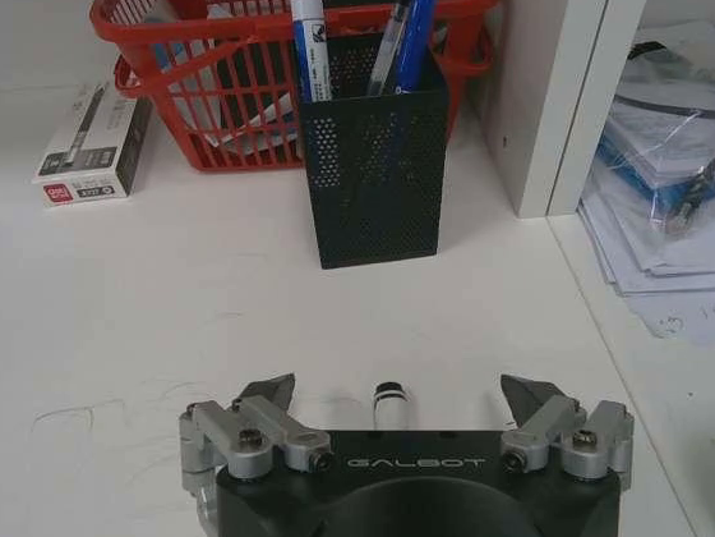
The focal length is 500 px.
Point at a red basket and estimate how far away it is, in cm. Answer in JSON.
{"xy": [222, 76], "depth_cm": 30.9}
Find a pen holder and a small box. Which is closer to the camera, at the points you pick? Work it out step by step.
Pen holder: at (373, 147), depth ≈ 24.5 cm
Small box: at (92, 154), depth ≈ 35.6 cm
Depths: 24.5 < 35.6
Closer: pen holder
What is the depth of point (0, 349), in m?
0.272
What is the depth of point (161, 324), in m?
0.281
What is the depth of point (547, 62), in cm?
25.8
